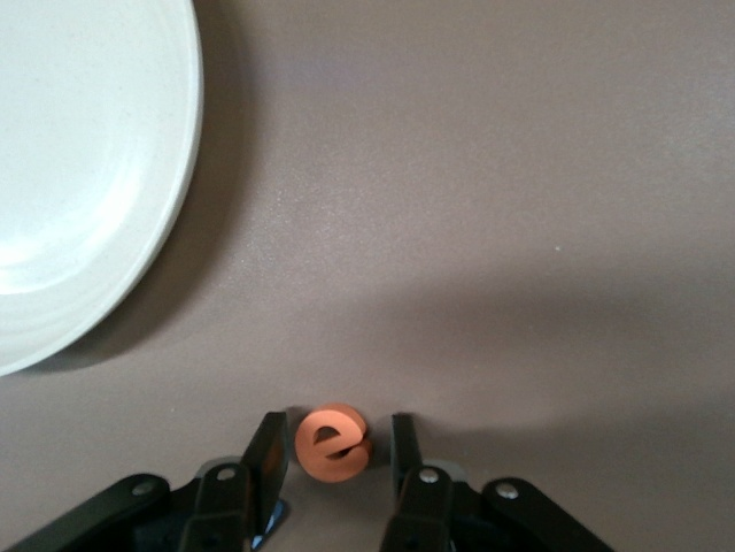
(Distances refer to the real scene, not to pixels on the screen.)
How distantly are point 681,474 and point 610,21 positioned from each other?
151 millimetres

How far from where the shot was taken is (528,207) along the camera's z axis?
0.495ft

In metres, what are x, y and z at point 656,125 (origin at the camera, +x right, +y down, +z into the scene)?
(0.094, -0.050, 0.145)

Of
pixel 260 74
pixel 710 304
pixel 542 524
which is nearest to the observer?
pixel 542 524

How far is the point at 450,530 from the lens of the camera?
0.325 feet

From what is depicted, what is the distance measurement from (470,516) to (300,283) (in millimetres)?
94

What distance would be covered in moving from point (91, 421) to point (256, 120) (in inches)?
5.36

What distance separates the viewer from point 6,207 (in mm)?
174

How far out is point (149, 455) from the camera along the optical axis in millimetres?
173

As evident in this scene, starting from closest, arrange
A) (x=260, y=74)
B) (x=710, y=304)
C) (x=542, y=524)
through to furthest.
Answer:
(x=542, y=524) < (x=710, y=304) < (x=260, y=74)

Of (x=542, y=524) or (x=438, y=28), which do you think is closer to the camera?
(x=542, y=524)

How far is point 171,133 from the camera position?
0.161 meters

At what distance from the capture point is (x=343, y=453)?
0.517ft

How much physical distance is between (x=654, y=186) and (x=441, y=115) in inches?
2.92

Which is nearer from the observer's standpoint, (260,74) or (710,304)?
(710,304)

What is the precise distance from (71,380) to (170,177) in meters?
0.093

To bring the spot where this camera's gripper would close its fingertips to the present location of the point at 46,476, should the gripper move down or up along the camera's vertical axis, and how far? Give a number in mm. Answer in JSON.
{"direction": "down", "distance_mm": 22}

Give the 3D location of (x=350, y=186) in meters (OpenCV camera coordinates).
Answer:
(-0.007, -0.033, 0.160)

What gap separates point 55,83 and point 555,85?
7.28 inches

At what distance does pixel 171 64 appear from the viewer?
159 mm

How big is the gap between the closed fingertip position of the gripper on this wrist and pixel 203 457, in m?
0.054

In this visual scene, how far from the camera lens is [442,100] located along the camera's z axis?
155mm

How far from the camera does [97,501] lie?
0.333 ft

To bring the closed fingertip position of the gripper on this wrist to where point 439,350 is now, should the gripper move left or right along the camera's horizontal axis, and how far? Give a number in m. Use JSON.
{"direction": "right", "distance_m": 0.035}

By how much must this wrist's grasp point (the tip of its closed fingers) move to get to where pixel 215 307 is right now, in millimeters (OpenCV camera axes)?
(-48, -48, 5)

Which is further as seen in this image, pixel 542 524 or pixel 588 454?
pixel 588 454

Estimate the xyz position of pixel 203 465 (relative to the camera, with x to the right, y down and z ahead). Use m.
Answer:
(-0.061, 0.069, 0.162)
